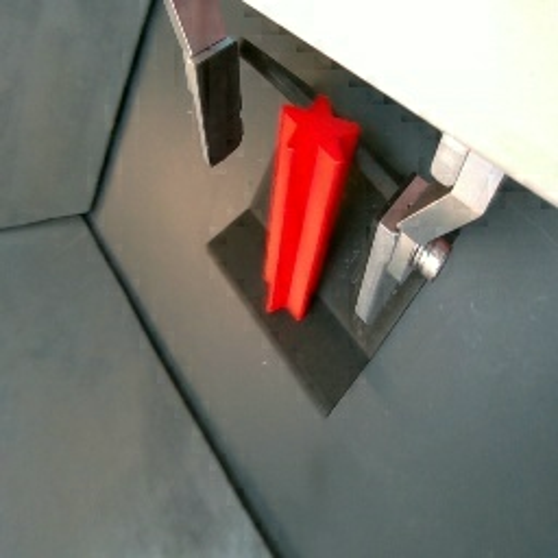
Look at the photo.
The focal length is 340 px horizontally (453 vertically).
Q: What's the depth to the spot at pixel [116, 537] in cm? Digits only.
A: 27.3
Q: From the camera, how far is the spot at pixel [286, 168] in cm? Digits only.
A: 15.4
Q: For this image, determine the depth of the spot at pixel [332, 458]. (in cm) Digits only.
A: 24.3
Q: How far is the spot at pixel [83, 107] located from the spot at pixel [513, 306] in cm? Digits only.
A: 37.0
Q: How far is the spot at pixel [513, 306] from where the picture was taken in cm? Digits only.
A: 17.8
